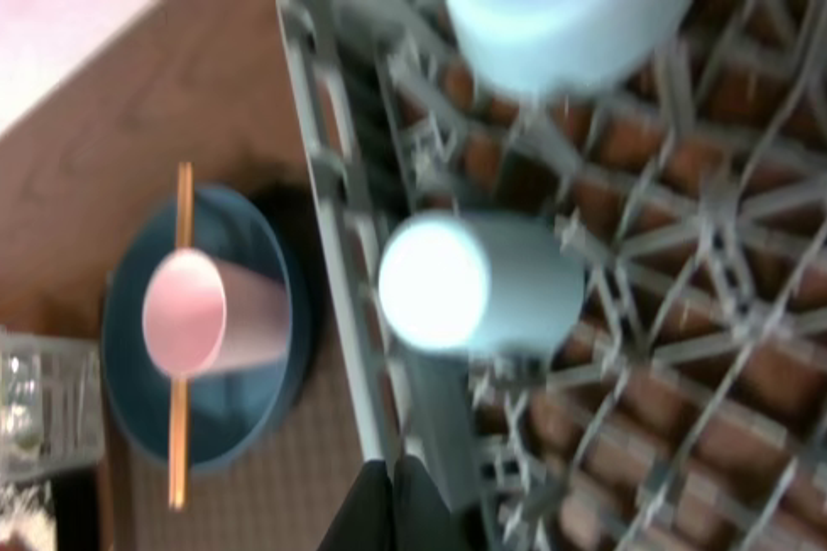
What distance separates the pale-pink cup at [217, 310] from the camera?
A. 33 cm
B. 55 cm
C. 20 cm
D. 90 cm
A.
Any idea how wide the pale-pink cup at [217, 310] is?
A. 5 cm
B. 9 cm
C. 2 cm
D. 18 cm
B.
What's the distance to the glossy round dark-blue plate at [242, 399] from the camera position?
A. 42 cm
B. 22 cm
A.
